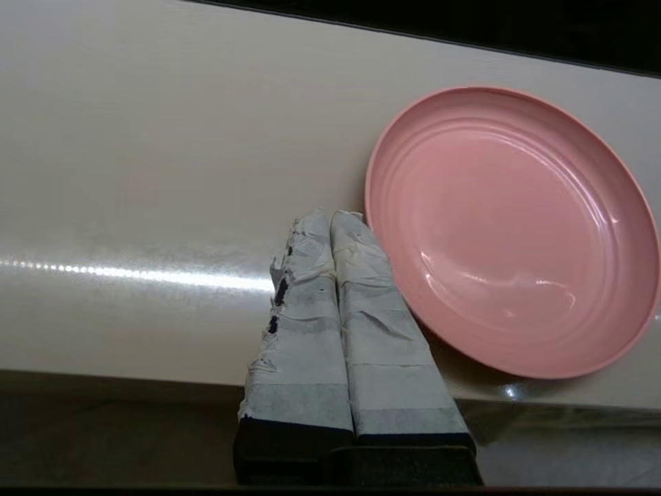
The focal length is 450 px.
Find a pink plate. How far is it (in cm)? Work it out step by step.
Pixel: (509, 215)
Edges: (450, 89), (582, 374)
Size in pixels = sqrt((582 - 450)**2 + (374 - 89)**2) = 314 px
True size ~ 19.4 cm
Depth = focal length * true size / size in pixels = 450 * 19.4 / 314 = 27.8 cm
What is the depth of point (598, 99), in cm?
36.3
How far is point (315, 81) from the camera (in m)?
0.319
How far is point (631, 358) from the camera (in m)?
0.287
